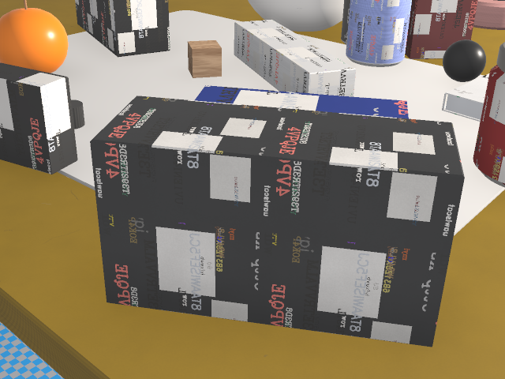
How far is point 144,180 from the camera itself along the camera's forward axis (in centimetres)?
30.9

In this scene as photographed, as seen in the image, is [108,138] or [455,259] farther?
[455,259]

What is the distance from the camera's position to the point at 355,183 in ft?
0.95

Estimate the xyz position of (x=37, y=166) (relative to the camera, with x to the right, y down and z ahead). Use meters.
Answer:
(-0.157, -0.016, 0.477)

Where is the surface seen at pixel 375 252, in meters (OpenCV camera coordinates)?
(0.057, 0.029, 0.303)

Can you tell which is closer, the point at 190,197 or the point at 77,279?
the point at 190,197

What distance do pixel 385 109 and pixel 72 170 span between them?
0.841ft

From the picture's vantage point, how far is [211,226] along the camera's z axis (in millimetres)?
313

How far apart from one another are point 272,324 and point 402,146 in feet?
0.36

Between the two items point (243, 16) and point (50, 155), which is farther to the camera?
point (243, 16)

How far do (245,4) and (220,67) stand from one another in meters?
0.37

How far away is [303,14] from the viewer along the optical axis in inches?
31.88

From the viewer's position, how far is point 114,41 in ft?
2.40

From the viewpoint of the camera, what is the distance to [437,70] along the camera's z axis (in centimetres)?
71.6

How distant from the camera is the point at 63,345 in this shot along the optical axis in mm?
321

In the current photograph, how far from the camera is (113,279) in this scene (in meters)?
0.34

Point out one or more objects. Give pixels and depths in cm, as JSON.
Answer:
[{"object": "box", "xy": [278, 215], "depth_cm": 30.4}, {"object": "ball", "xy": [464, 61], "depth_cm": 65.5}]

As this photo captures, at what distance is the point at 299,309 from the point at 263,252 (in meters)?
0.04
